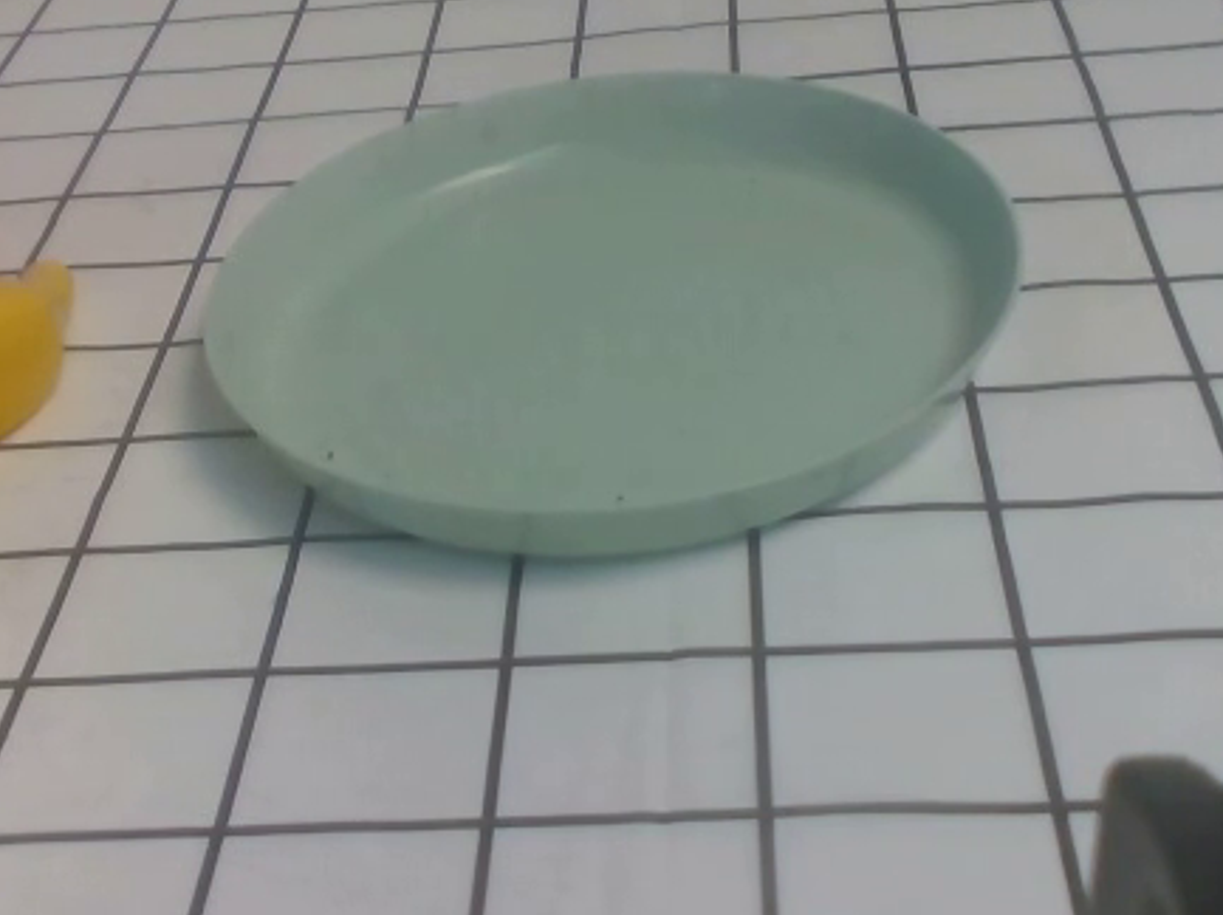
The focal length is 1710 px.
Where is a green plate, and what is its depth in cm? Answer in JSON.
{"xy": [611, 295], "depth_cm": 43.0}
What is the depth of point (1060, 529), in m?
0.352
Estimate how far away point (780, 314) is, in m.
0.415
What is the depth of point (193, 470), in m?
0.396
